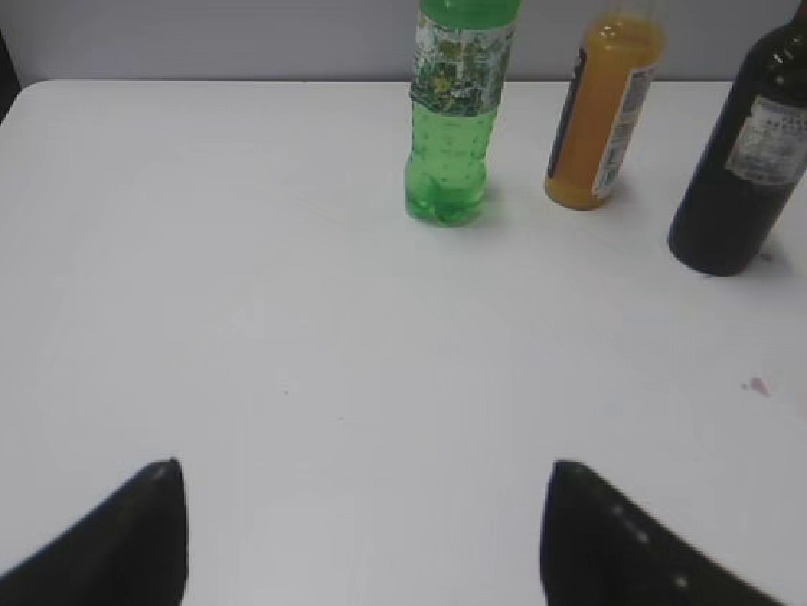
The end effector points straight at the bottle at (463, 35) after shifting 2.5 in to the right and 3.4 in up.
Looking down the gripper's axis, the fingertips are behind the bottle at (463, 35) by 14.3 in.
